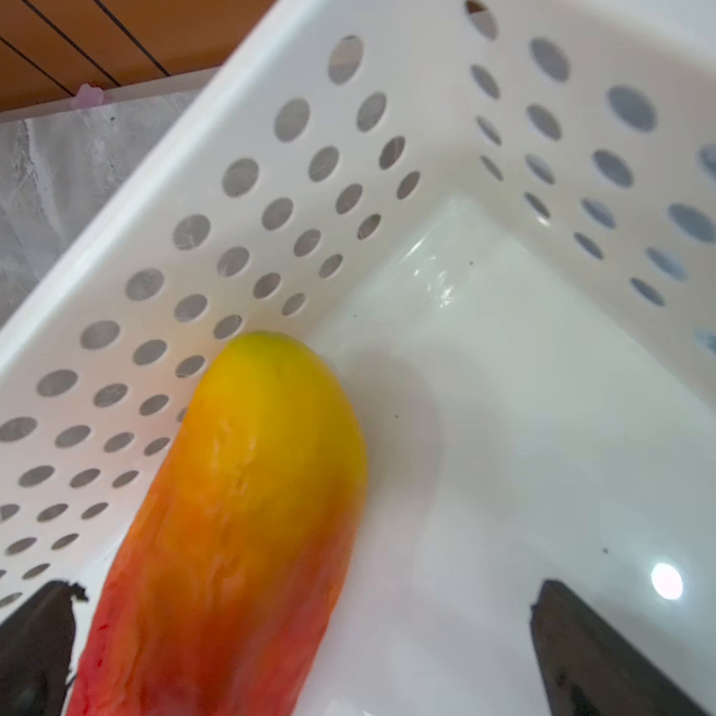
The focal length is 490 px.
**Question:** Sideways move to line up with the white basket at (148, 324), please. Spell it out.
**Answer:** left four centimetres

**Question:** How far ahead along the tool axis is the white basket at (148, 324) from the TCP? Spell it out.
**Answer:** four centimetres

